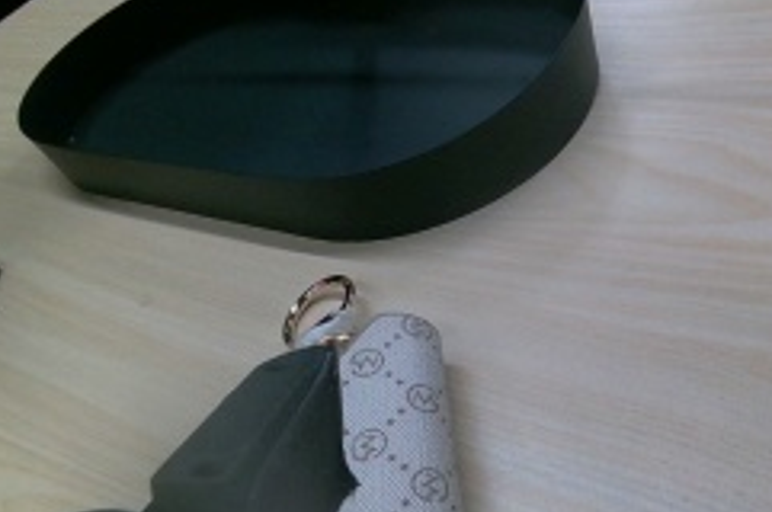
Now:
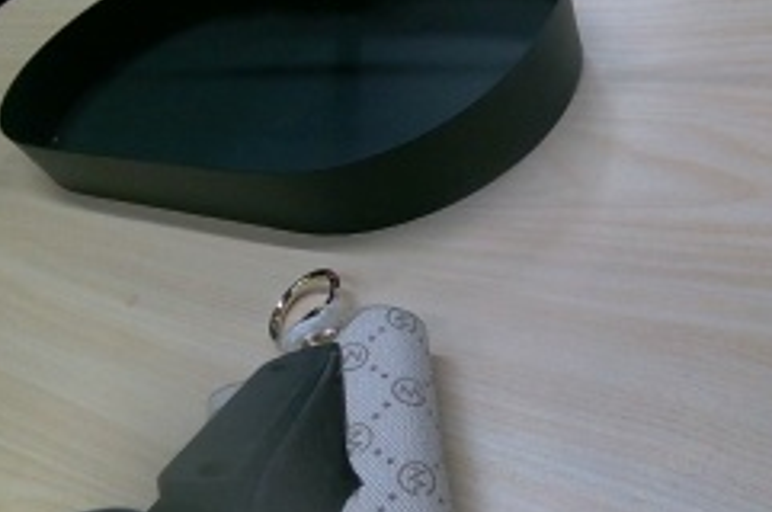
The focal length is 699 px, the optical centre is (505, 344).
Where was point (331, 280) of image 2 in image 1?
[346, 286]
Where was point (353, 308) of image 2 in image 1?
[368, 315]
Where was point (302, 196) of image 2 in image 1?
[319, 203]
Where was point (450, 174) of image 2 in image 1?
[466, 185]
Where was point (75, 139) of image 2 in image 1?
[91, 139]
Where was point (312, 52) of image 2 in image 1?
[330, 61]
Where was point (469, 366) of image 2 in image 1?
[481, 375]
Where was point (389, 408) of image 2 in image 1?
[404, 414]
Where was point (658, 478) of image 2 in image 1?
[669, 491]
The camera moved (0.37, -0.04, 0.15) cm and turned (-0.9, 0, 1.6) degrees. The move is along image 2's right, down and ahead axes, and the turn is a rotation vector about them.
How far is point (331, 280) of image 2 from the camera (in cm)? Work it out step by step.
In image 1: (346, 286)
Lens distortion: small
With the camera's turn undone = (346, 286) rotated by (0.9, 0, -1.6) degrees = (344, 279)
Shift in x = 344 - 331 = 13 px
Pixels from centre = 344 - 505 = -161 px
Depth = (focal length × move right - pixels from centre × move ahead) / shift = (699 × 0.37 - (-161) × 0.15) / 13 = (258.63 - (-24.15)) / 13 = 282.78 / 13 = 21.8 cm
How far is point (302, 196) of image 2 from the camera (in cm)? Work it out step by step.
In image 1: (319, 203)
Lens distortion: small
With the camera's turn undone = (319, 203) rotated by (0.9, 0, -1.6) degrees = (314, 197)
Shift in x = 314 - 302 = 12 px
Pixels from centre = 314 - 505 = -191 px
Depth = (focal length × move right - pixels from centre × move ahead) / shift = (699 × 0.37 - (-191) × 0.15) / 12 = (258.63 - (-28.65)) / 12 = 287.28 / 12 = 23.9 cm
